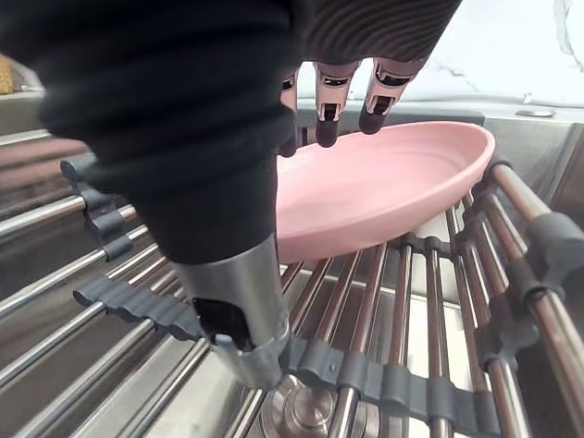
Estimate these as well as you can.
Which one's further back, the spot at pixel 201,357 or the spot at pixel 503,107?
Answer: The spot at pixel 503,107.
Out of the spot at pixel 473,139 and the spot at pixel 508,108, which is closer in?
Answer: The spot at pixel 473,139.
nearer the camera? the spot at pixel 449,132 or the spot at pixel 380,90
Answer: The spot at pixel 380,90.
